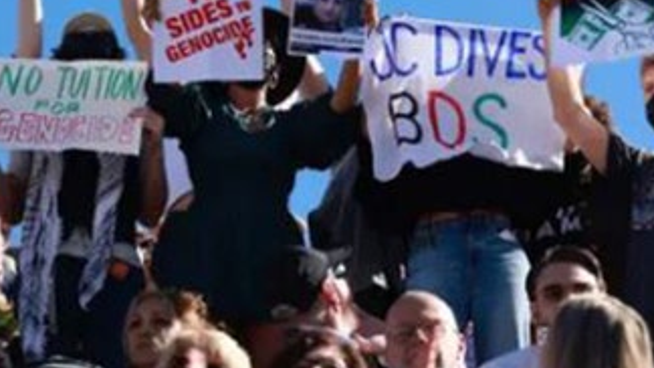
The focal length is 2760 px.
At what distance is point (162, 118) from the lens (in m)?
11.0

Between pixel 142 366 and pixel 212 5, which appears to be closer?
pixel 142 366

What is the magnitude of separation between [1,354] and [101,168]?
4.22ft

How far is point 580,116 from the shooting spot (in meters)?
10.6

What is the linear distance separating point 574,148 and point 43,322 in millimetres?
2222

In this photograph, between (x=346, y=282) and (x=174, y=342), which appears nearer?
(x=174, y=342)

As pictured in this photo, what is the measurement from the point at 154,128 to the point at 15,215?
75 cm

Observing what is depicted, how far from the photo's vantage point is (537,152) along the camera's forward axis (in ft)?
35.4

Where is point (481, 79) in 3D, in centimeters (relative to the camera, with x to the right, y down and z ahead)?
(63, -43, 1127)

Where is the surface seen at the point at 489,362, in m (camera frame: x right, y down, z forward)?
(0.55, 0.61, 9.36)

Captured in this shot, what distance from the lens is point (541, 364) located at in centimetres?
737

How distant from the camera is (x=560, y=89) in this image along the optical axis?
10.7 m

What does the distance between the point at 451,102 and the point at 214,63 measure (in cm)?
97

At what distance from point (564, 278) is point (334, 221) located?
81.0 inches

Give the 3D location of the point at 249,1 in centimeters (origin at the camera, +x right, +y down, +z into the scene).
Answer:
(-32, -76, 1141)

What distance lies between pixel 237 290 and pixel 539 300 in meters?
1.43

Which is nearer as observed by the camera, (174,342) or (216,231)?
(174,342)

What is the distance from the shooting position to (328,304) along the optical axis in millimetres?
10130

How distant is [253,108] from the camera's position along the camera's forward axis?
10879 mm

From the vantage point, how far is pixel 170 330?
30.7 ft

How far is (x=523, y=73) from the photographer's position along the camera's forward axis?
11.3m
